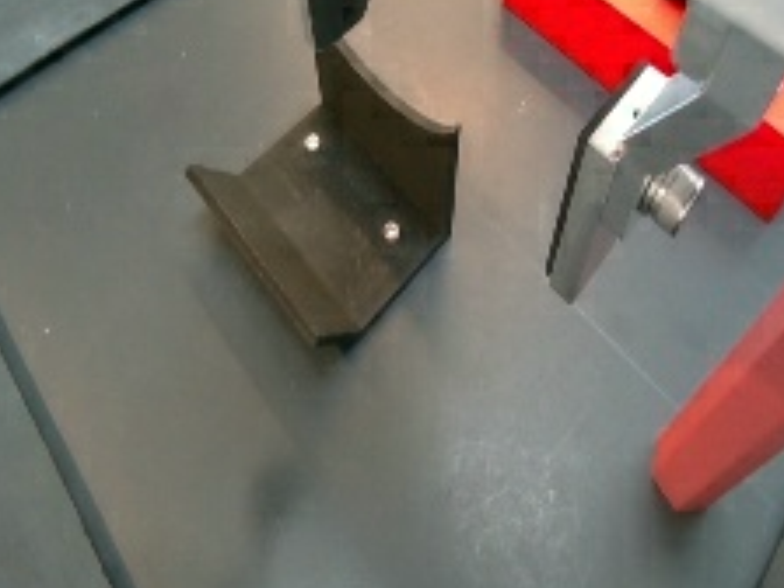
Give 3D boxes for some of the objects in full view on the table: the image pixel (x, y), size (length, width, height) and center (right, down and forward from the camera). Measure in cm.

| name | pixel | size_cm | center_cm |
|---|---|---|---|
| black metal bracket | [341, 211] | [11.7, 10.4, 6.2] | [-4.2, -5.4, 31.8] |

